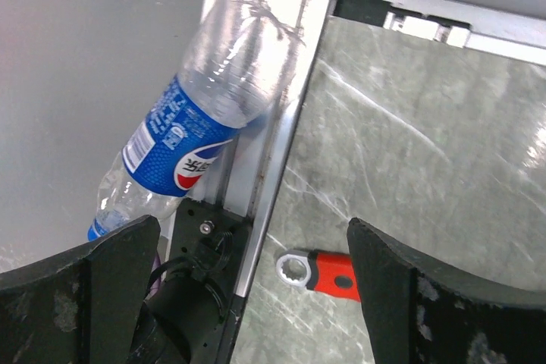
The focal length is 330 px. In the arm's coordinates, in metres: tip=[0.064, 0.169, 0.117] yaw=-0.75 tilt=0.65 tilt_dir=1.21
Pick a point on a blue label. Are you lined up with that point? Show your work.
Blue label: pixel (171, 151)
Spot straight below the gripper: (298, 166)
Offset right in the image ≈ -0.072 m
Offset up in the image ≈ 0.019 m
Image right, in the arm's axes = (cos(yaw), sin(yaw)) = (cos(-0.75), sin(-0.75)) = (0.732, -0.682)
Image up, in the arm's axes = (-sin(yaw), cos(yaw)) = (0.682, 0.732)
Move = offset right * image right + offset up * image up = -0.072 * (0.732, -0.682) + 0.019 * (0.682, 0.732) = (-0.040, 0.063) m
New position = tip + move = (0.064, 0.169) + (-0.040, 0.063) = (0.024, 0.232) m
Length of the move = sqrt((-0.040)^2 + 0.063^2) = 0.075 m
Lined up (within 0.02 m)? 0.075 >= 0.02, so no
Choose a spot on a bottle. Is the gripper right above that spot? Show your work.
Bottle: pixel (231, 79)
Spot straight below the gripper: (298, 166)
Offset right in the image ≈ -0.030 m
Offset up in the image ≈ 0.063 m
Image right, in the arm's axes = (cos(yaw), sin(yaw)) = (cos(-0.75), sin(-0.75)) = (0.732, -0.682)
Image up, in the arm's axes = (-sin(yaw), cos(yaw)) = (0.682, 0.732)
Move = offset right * image right + offset up * image up = -0.030 * (0.732, -0.682) + 0.063 * (0.682, 0.732) = (0.021, 0.067) m
New position = tip + move = (0.064, 0.169) + (0.021, 0.067) = (0.085, 0.236) m
Length of the move = sqrt(0.021^2 + 0.067^2) = 0.070 m
Lined up (within 0.02 m)? 0.070 >= 0.02, so no
